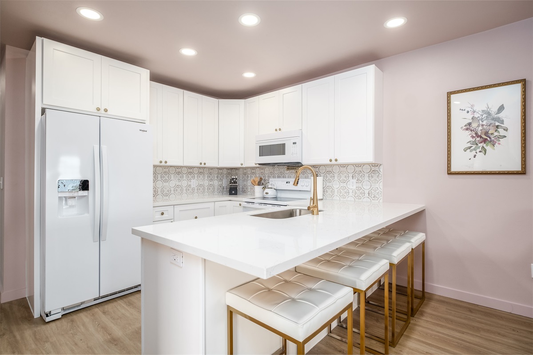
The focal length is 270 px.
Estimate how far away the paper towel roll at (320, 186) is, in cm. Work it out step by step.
Edges: (319, 176), (319, 199)
Real span ~ 29.9 cm
Span in pixels = 199 - 176 = 23 px
Depth = focal length * real span / span in pixels = 270 * 29.9 / 23 = 351.0 cm
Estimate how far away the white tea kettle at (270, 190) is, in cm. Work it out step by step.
Edges: (269, 182), (269, 198)
Real span ~ 22.4 cm
Span in pixels = 198 - 182 = 16 px
Depth = focal length * real span / span in pixels = 270 * 22.4 / 16 = 378.0 cm
